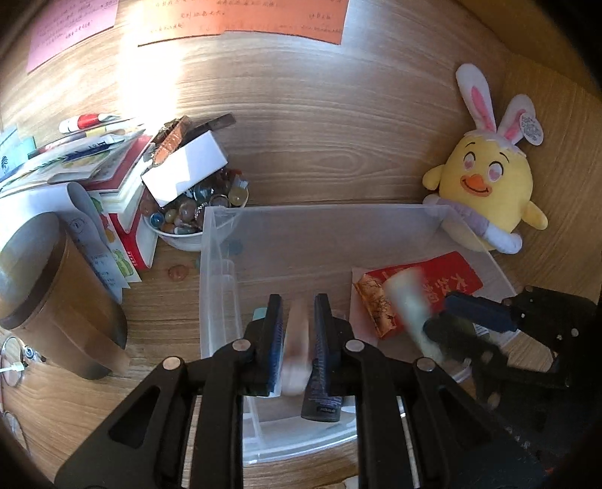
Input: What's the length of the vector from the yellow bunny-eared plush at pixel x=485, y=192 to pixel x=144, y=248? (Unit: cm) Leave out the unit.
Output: 39.2
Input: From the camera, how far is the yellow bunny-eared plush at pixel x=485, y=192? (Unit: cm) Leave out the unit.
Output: 22.2
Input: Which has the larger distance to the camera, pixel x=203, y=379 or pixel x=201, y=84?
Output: pixel x=201, y=84
